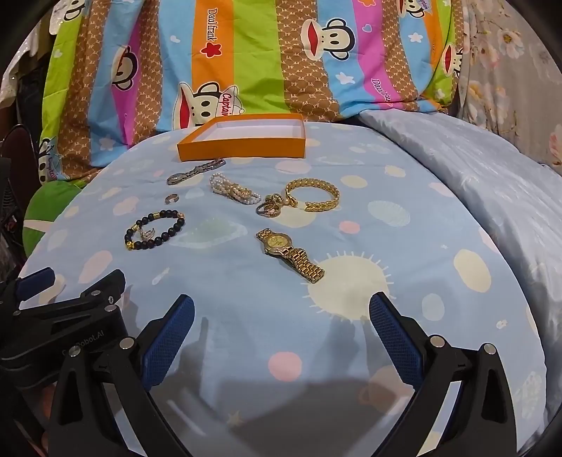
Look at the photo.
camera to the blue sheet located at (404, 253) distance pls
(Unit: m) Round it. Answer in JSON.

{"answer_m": 0.17}

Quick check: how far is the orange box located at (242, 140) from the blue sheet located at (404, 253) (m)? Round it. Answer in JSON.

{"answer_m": 0.26}

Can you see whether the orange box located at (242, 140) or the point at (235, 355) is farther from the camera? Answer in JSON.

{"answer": "orange box located at (242, 140)"}

